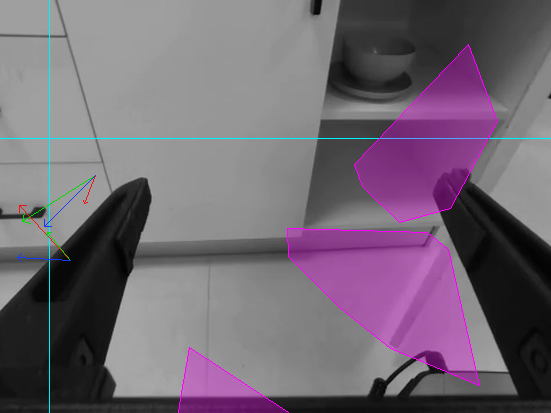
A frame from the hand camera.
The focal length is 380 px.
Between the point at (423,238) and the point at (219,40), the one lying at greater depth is the point at (423,238).
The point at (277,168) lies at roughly 70.8 centimetres from the camera.
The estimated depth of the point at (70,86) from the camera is 56.7 centimetres.
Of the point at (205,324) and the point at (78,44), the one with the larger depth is the point at (205,324).
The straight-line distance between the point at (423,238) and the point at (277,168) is 47.3 centimetres.
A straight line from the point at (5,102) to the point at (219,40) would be 34.9 centimetres long.
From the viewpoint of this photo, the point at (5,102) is 57.3 centimetres away.
